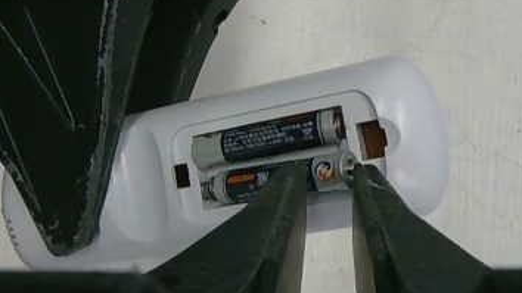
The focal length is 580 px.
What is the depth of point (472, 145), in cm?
39.5
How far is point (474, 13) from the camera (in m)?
0.419
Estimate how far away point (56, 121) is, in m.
0.163
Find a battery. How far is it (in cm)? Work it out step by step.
Pixel: (314, 130)
Opposite edges: (193, 152), (343, 124)
Size in the image = sqrt((343 - 193)^2 + (152 - 124)^2) = 153 px
Actual size: about 4.4 cm
Depth = focal length * actual size / size in the image = 580 * 4.4 / 153 = 16.7 cm
